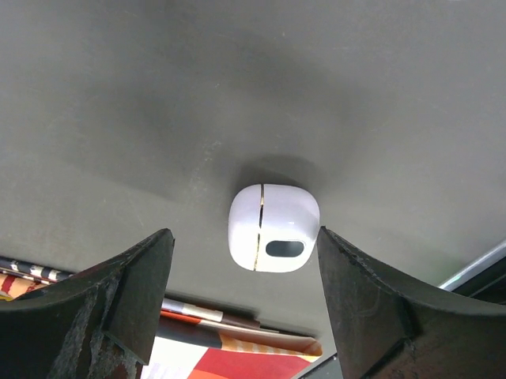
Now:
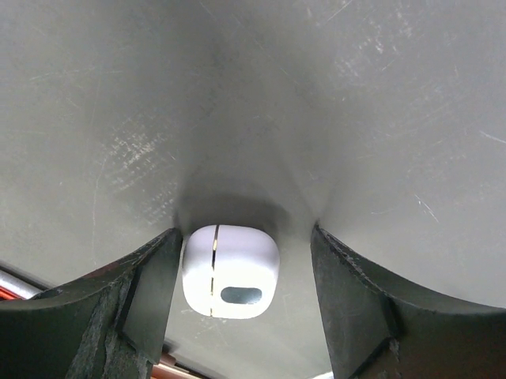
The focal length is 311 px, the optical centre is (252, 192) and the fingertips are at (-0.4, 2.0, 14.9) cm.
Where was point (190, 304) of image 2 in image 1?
[237, 262]
